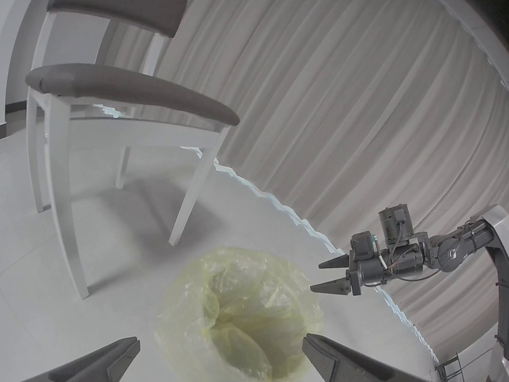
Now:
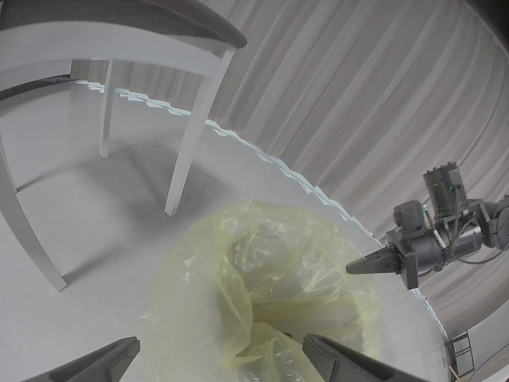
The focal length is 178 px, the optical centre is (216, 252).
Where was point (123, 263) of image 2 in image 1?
[134, 281]
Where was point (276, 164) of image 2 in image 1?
[269, 198]
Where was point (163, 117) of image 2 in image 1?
[171, 153]
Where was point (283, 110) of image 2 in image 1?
[276, 151]
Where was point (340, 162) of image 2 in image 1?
[327, 198]
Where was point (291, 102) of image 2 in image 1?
[284, 143]
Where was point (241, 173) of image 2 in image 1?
[236, 208]
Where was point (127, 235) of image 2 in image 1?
[138, 259]
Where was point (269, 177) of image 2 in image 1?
[260, 212]
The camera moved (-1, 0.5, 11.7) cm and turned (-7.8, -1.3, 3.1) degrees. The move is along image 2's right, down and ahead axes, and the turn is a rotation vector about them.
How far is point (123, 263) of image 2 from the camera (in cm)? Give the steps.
Match in image 1: (134, 281)
Lens distortion: too large to triangulate
Depth by eye: about 36.6 cm
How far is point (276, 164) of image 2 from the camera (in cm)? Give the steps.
Match in image 1: (269, 198)
Lens distortion: too large to triangulate
Depth by eye: about 119.0 cm
